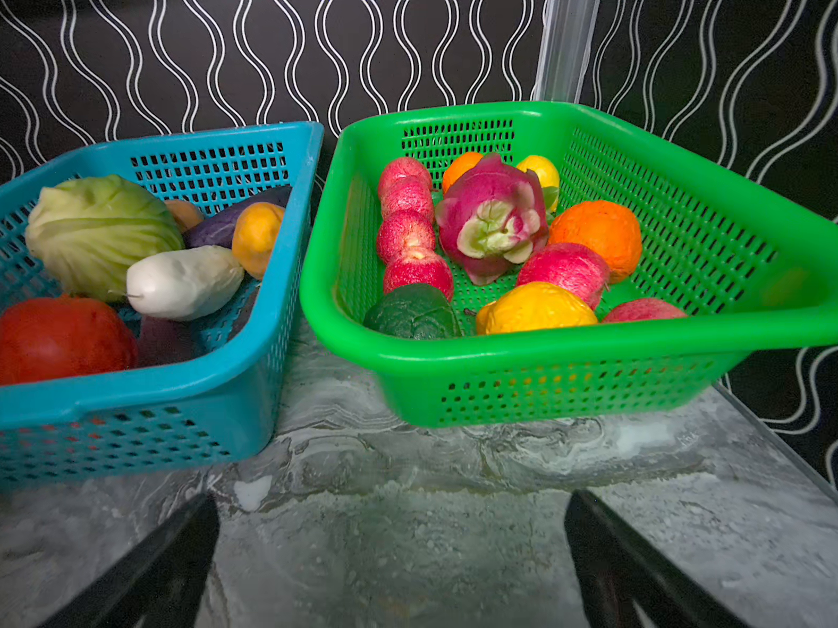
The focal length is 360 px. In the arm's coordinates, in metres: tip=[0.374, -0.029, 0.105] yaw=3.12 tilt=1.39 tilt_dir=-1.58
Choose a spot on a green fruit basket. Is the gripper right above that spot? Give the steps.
Green fruit basket: pixel (773, 280)
Going straight down, the gripper lands at: (404, 627)
Gap right in the picture ≈ 0.204 m
Gap up in the picture ≈ 0.110 m
Picture right, in the arm's axes = (cos(yaw), sin(yaw)) = (cos(3.12), sin(3.12)) = (-1.000, 0.022)
Picture up, in the arm's axes = (-sin(yaw), cos(yaw)) = (-0.022, -1.000)
Move = gap right × picture right + gap up × picture up = 0.204 × (-1.000, 0.022) + 0.110 × (-0.022, -1.000) = (-0.206, -0.106) m
Goal = tip + move = (0.374, -0.029) + (-0.206, -0.106) = (0.168, -0.135) m
Distance to move = √((-0.206)² + (-0.106)²) = 0.232 m
Lined up (within 0.02 m)? 0.232 ≥ 0.02, so no
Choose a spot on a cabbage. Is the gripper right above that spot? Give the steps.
Cabbage: pixel (100, 224)
Going straight down, the gripper lands at: (404, 627)
Gap right in the picture ≈ -0.213 m
Gap up in the picture ≈ 0.204 m
Picture right, in the arm's axes = (cos(yaw), sin(yaw)) = (cos(3.12), sin(3.12)) = (-1.000, 0.022)
Picture up, in the arm's axes = (-sin(yaw), cos(yaw)) = (-0.022, -1.000)
Move = gap right × picture right + gap up × picture up = -0.213 × (-1.000, 0.022) + 0.204 × (-0.022, -1.000) = (0.209, -0.209) m
Goal = tip + move = (0.374, -0.029) + (0.209, -0.209) = (0.583, -0.238) m
Distance to move = √(0.209² + (-0.209)²) = 0.296 m
Lined up (within 0.02 m)? 0.296 ≥ 0.02, so no
